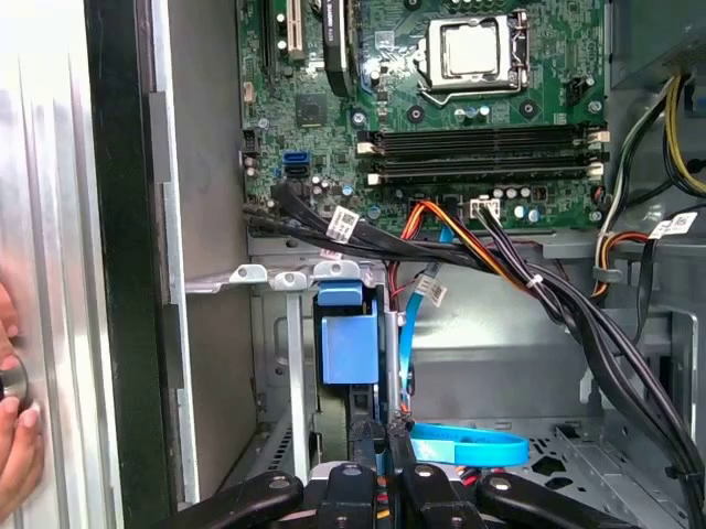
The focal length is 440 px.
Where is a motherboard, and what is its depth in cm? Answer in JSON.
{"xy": [383, 105], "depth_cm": 29.7}
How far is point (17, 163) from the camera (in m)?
0.336
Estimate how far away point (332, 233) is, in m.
0.240
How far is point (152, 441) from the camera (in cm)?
15.7
